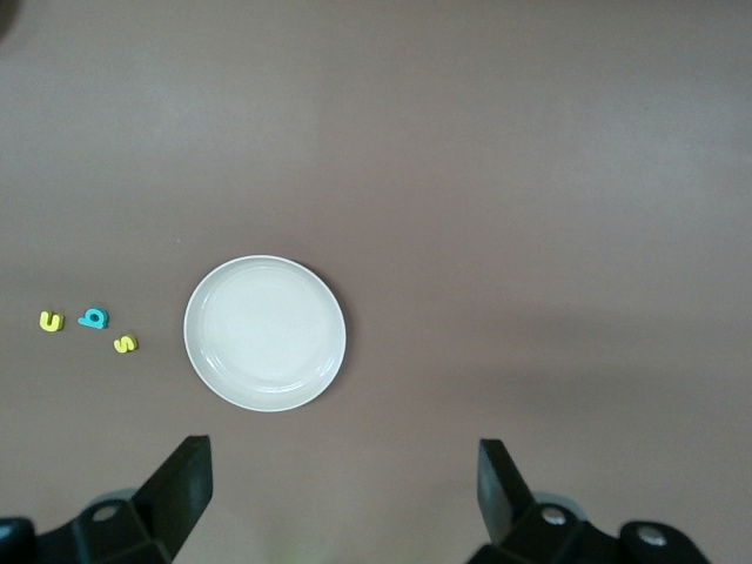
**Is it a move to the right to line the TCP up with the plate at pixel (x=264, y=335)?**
No

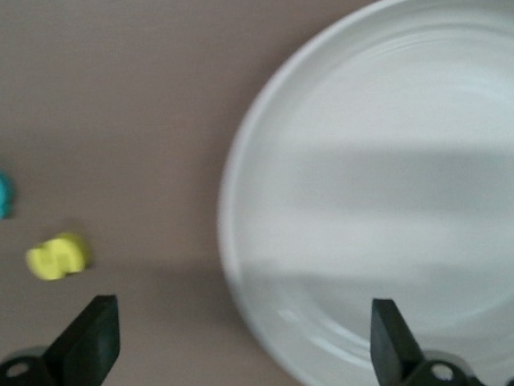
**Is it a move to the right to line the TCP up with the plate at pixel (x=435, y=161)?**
Yes

